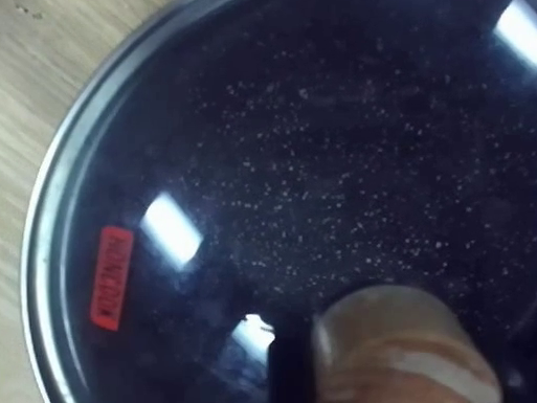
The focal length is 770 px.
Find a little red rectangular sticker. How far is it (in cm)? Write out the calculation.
Position in the image: (114, 238)
Opposite edges: (102, 327), (118, 228)
Span in pixels = √((118 − 102)² + (327 − 228)²) = 100 px
Actual span ≈ 2.4 cm
Depth = focal length × actual span / span in pixels = 770 × 2.4 / 100 = 18.5 cm
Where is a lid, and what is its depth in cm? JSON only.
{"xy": [399, 114], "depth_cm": 17.7}
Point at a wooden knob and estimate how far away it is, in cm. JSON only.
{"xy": [407, 384], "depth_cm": 14.0}
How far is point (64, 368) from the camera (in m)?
0.185
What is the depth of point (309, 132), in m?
0.177
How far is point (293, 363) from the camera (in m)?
0.151
